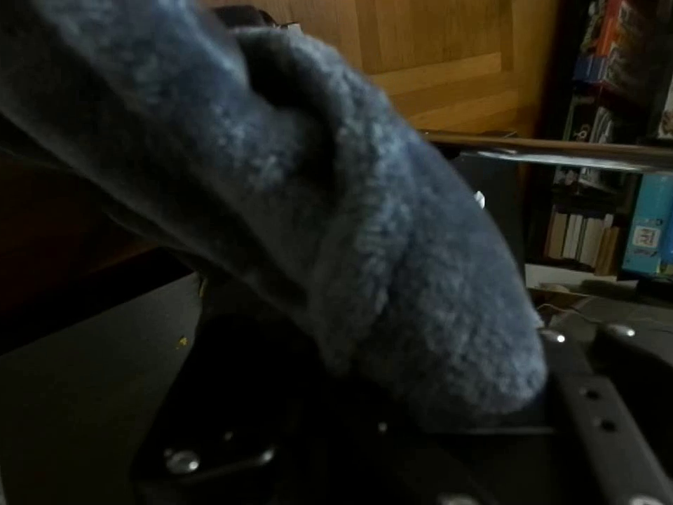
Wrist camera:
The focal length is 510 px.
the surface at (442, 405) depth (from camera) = 9.2cm
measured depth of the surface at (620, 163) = 49.4cm
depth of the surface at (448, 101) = 126.6cm
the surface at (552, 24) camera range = 144.1cm
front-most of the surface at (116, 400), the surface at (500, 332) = the surface at (500, 332)
